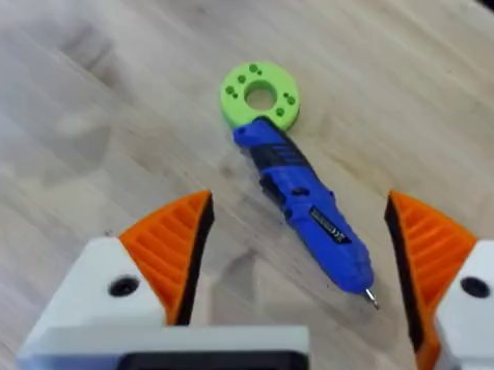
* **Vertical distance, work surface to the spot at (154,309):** 303 millimetres.
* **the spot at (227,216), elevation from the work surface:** 0 millimetres.
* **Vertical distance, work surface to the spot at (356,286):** 38 millimetres.
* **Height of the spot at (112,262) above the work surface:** 292 millimetres.
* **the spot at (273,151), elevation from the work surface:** 49 millimetres.
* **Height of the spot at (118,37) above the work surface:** 0 millimetres.
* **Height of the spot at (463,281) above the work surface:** 304 millimetres.
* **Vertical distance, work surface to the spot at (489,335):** 316 millimetres.
